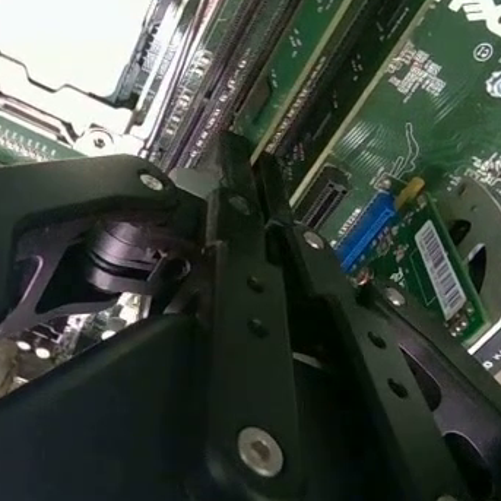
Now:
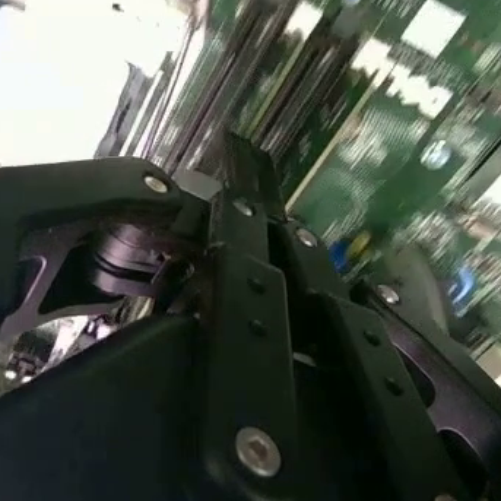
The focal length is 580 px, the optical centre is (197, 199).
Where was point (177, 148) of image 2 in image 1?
[207, 81]
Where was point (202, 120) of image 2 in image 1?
[236, 46]
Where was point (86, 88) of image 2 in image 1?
[107, 8]
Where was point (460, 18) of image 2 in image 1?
out of view
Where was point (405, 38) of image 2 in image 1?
out of view
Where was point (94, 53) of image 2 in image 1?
out of view
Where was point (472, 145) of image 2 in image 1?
out of view
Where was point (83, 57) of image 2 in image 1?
out of view
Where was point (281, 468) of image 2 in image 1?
on the gripper
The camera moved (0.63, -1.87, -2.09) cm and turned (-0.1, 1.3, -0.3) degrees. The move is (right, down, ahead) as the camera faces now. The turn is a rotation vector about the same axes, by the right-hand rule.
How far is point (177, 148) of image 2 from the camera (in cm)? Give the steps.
Same point in image 1: (207, 81)
Lens distortion: small
Corrected for the turn = (207, 81) rotated by (0.1, -1.3, 0.3) degrees = (194, 80)
Disparity in y = 80 - 148 = -68 px
Pixels from centre = 80 - 199 = -119 px
Depth = (focal length · move down - pixels from centre · move ahead) / disparity = (580 · (-1.87) - (-119) · (-2.09)) / (-68) = (-1084.6 - 248.71) / (-68) = -1333.31 / (-68) = 19.6 cm
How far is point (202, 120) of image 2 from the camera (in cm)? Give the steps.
Same point in image 1: (236, 46)
Lens distortion: small
Corrected for the turn = (236, 46) rotated by (0.1, -1.3, 0.3) degrees = (224, 45)
Disparity in y = 45 - 120 = -75 px
Pixels from centre = 45 - 199 = -154 px
Depth = (focal length · move down - pixels from centre · move ahead) / disparity = (580 · (-1.87) - (-154) · (-2.09)) / (-75) = (-1084.6 - 321.86) / (-75) = -1406.46 / (-75) = 18.8 cm
